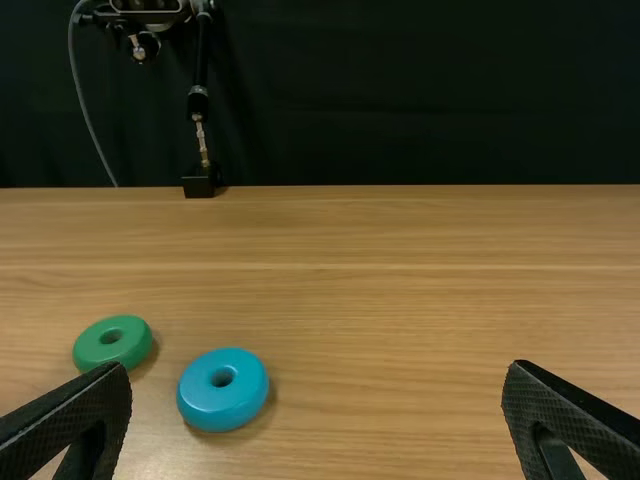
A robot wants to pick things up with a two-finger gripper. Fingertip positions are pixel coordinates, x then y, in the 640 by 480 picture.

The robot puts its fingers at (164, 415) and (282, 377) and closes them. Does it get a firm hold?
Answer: Yes

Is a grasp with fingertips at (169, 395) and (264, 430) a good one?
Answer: Yes

